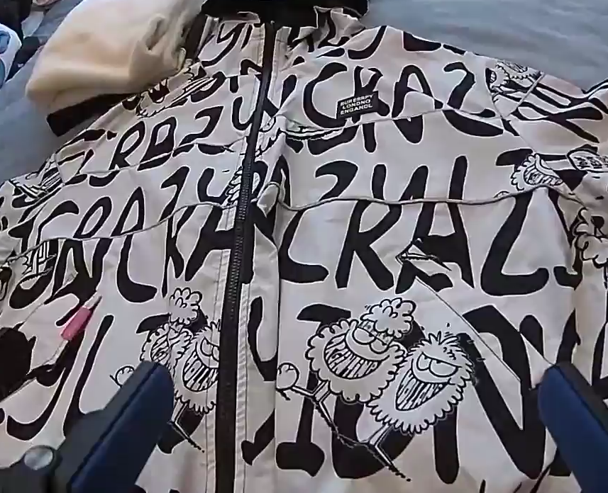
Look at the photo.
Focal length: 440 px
Q: What's the z-distance of pixel (560, 25) from the camera in meters? No need to be exact. Answer in JSON.
A: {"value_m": 0.45}
Q: Give me the depth of pixel (588, 151). Use meters. No need to be exact. Answer in JSON.
A: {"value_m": 0.26}
Q: What is the distance between the camera and pixel (587, 47) in meters? No need to be exact. Answer in JSON.
A: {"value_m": 0.41}
